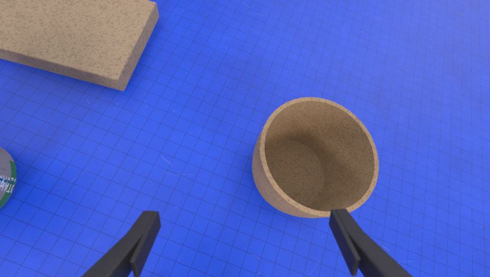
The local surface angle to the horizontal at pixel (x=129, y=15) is 0°.
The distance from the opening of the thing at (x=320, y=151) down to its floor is 2.7in.
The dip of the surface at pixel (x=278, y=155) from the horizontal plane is 0°.
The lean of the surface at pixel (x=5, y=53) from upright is 0°.
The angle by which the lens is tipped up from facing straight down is 22°.
